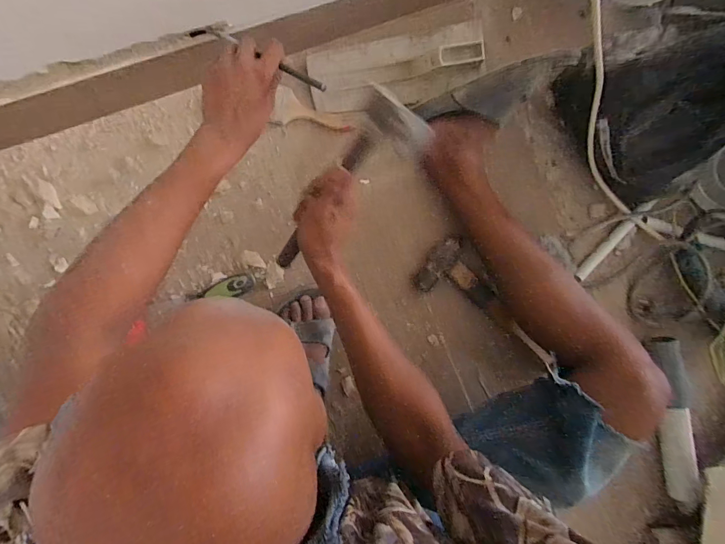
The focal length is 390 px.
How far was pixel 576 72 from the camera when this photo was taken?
616 millimetres

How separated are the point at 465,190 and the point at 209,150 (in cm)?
39.2

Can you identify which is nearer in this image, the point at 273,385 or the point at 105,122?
the point at 273,385

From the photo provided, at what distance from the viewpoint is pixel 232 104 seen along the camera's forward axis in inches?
17.38

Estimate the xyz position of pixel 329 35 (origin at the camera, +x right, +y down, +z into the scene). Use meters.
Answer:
(-0.054, -0.382, 0.638)

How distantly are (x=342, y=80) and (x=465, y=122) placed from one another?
0.683 feet

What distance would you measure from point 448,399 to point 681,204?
1.777ft

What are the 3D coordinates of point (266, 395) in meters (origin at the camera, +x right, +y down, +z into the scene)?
(-0.039, 0.050, 0.159)

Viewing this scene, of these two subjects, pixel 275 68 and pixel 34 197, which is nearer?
pixel 275 68

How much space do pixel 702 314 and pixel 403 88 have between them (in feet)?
2.080

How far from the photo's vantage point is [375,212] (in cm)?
64.9

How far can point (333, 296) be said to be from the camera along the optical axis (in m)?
0.487

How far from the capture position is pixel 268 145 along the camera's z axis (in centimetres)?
62.7

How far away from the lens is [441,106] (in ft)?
1.957

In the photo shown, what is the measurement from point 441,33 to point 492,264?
381mm

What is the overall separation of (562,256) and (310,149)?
17.74 inches

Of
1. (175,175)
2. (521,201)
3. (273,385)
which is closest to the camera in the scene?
(273,385)

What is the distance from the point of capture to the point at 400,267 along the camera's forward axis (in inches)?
25.95

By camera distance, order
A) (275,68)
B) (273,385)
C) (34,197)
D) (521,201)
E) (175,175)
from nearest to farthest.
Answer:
1. (273,385)
2. (175,175)
3. (275,68)
4. (34,197)
5. (521,201)

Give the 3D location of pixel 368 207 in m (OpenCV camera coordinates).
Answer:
(0.010, -0.105, 0.645)

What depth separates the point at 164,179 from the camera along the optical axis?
0.400 m

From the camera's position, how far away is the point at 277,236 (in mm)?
626

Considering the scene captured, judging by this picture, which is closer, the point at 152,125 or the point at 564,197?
the point at 152,125
